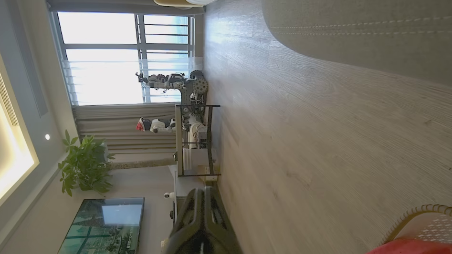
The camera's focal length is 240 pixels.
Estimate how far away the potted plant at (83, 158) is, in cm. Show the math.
Actual span ≈ 80.0 cm
Edge pixels: (82, 138), (86, 190)
Apparent span = √((86 - 82)² + (190 - 138)²) = 52 px
Distance = focal length × actual span / apparent span = 240 × 80.0 / 52 = 369.2 cm
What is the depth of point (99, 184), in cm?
351.0
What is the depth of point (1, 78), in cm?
283.3
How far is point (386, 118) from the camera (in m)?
0.55
